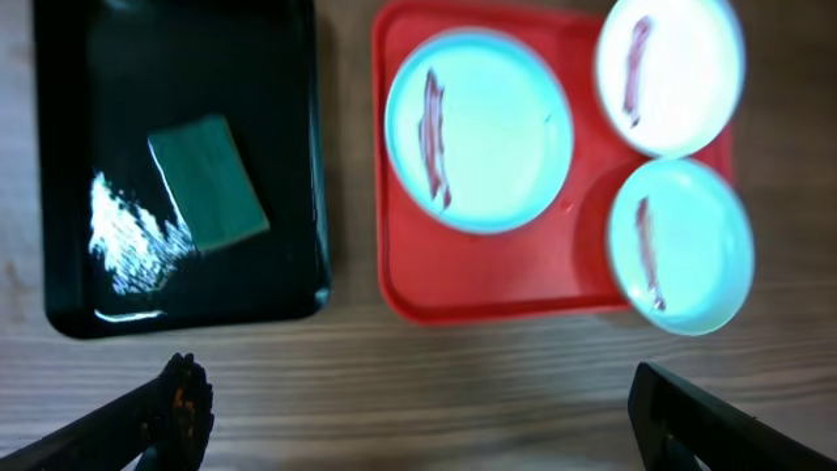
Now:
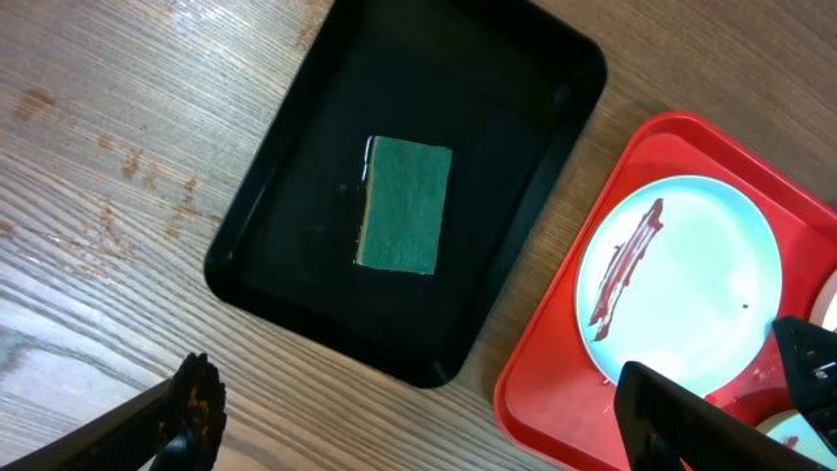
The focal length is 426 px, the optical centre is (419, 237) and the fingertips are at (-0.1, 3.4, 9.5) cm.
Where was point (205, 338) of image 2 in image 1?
[104, 390]
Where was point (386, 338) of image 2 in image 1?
[267, 301]
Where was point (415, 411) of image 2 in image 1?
[331, 348]
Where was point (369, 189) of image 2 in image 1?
[166, 184]
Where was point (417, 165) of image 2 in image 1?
[198, 142]
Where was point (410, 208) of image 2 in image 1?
[213, 181]
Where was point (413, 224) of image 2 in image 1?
[223, 191]
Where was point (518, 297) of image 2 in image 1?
[361, 209]
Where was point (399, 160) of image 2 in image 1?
[180, 146]
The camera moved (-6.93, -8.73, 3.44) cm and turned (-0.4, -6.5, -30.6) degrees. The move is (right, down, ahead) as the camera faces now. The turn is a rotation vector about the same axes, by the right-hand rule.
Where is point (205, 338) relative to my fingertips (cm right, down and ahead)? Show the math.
Match in image 1: (104, 390)
Lens distortion: small
Corrected for the turn = (104, 390) rotated by (0.4, 6.5, 30.6) degrees = (142, 220)
Shift in y = 220 - 338 = -118 px
Pixels from centre = 220 - 237 = -17 px
Depth = (focal length * move down - pixels from centre * move ahead) / shift = (426 * (-8.73) - (-17) * 3.44) / (-118) = (-3718.98 - (-58.48)) / (-118) = -3660.5 / (-118) = 31.0 cm
Right of the camera = (x - centre x) * depth / focal length = (205 - 419) * 31.0 / 426 = -15.6 cm
Down from the camera = (y - centre y) * depth / focal length = (338 - 237) * 31.0 / 426 = 7.3 cm
Offset = (right, down, depth) - fingertips = (-15.6, 7.3, 31.0) - (-0.1, 3.4, 9.5) = (-15.5, 3.9, 21.5) cm
If I closed now, would that point be between the fingertips? no
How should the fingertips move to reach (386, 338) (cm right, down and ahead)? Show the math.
Match in image 1: (267, 301)
Lens distortion: small
Corrected for the turn = (267, 301) rotated by (0.4, 6.5, 30.6) degrees = (307, 225)
Shift in y = 225 - 338 = -113 px
Pixels from centre = 225 - 237 = -12 px
Depth = (focal length * move down - pixels from centre * move ahead) / shift = (426 * (-8.73) - (-12) * 3.44) / (-113) = (-3718.98 - (-41.28)) / (-113) = -3677.7 / (-113) = 32.5 cm
Right of the camera = (x - centre x) * depth / focal length = (386 - 419) * 32.5 / 426 = -2.5 cm
Down from the camera = (y - centre y) * depth / focal length = (338 - 237) * 32.5 / 426 = 7.7 cm
Offset = (right, down, depth) - fingertips = (-2.5, 7.7, 32.5) - (-0.1, 3.4, 9.5) = (-2.4, 4.3, 23.0) cm
If I closed now, would that point be between the fingertips? no
